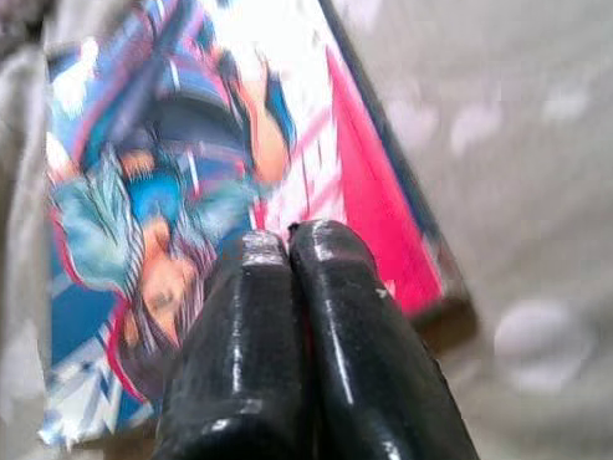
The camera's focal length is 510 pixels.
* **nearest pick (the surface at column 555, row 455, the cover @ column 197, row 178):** The surface at column 555, row 455.
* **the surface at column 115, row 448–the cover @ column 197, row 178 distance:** 0.10 metres.
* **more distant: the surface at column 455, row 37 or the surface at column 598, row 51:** The surface at column 455, row 37.
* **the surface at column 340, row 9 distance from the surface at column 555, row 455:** 0.14 metres.
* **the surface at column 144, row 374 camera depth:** 0.16 metres.
